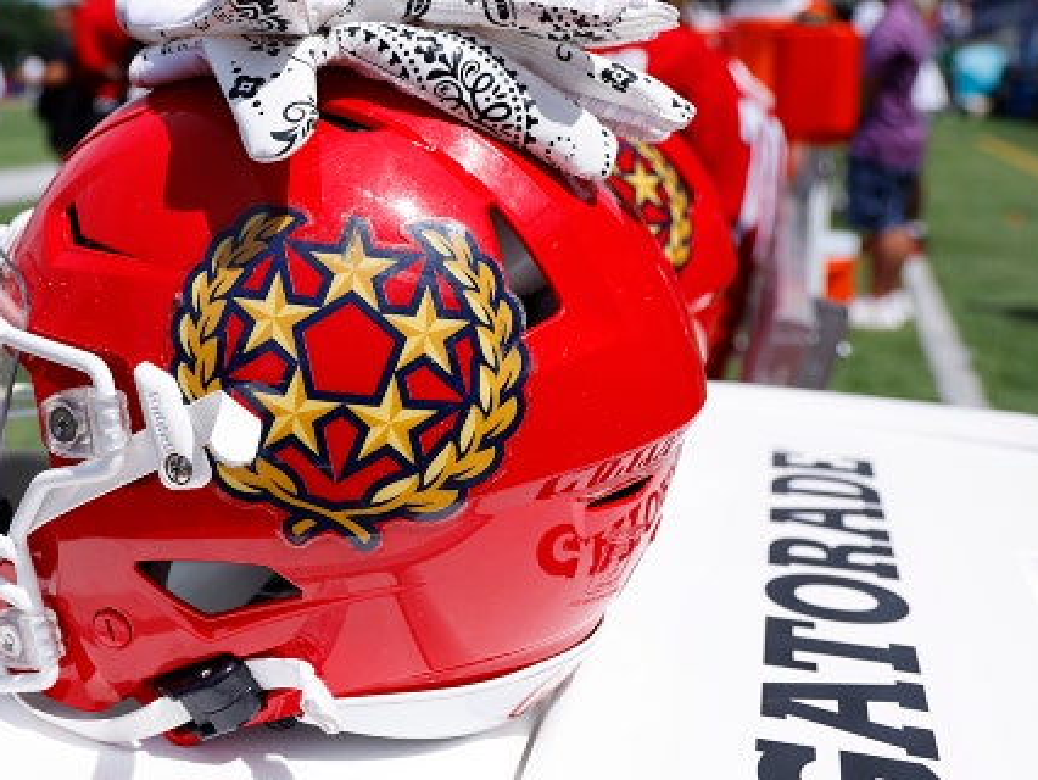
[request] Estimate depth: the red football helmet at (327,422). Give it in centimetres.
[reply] 67.4
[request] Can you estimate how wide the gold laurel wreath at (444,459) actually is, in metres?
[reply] 0.133
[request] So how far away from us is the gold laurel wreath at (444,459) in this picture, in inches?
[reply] 26.8
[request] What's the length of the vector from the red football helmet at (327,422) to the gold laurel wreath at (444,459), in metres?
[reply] 0.047
